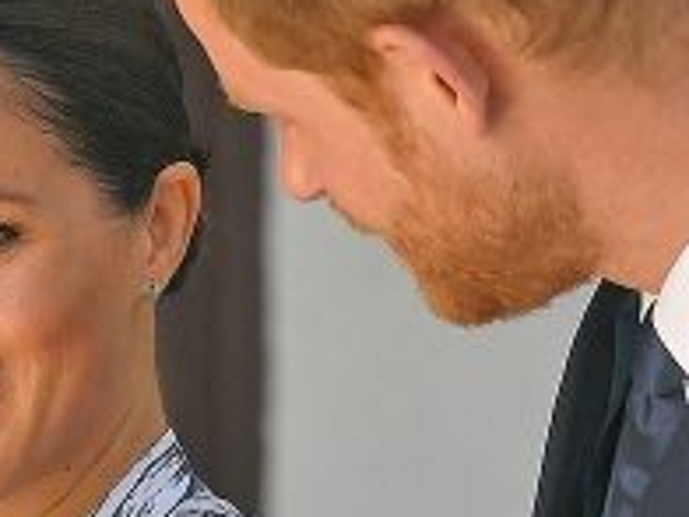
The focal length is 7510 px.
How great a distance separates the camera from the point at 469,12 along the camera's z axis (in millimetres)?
3623

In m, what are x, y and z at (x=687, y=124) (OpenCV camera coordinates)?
(0.17, -0.06, 3.65)

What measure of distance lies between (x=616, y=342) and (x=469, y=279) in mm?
587

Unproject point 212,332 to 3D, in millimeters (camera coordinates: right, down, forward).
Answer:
(-145, 81, 8288)

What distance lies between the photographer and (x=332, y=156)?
384 cm

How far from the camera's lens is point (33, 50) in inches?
195

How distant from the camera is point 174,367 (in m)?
8.24

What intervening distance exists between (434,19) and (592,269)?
0.72 ft

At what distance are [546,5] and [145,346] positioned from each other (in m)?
1.65

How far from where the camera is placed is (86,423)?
16.7 ft

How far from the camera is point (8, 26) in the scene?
4977 millimetres

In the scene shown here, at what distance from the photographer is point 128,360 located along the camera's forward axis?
202 inches

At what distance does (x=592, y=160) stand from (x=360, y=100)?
129 millimetres

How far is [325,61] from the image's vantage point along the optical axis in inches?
146

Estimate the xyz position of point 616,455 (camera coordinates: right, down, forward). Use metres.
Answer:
(0.15, 0.11, 4.24)

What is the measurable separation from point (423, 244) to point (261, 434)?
457 cm

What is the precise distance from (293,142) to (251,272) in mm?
4387

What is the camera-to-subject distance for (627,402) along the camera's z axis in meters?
4.27
